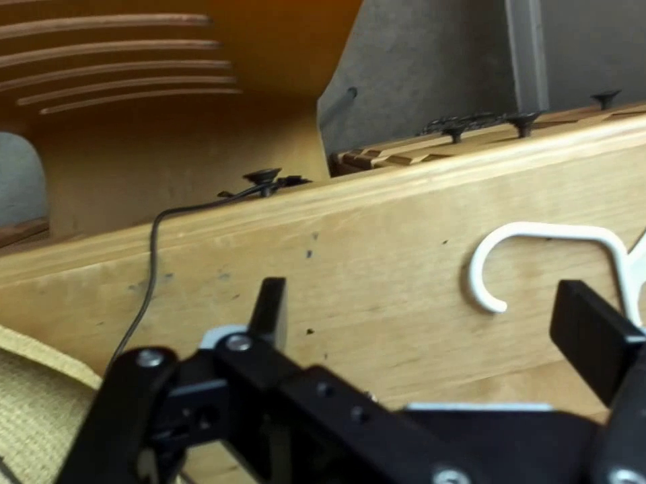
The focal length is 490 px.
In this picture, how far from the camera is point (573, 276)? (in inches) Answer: 12.8 inches
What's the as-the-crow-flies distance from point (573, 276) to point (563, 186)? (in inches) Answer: 2.4 inches
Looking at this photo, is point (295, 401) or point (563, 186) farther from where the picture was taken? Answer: point (563, 186)
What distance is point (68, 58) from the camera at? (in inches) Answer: 15.2 inches
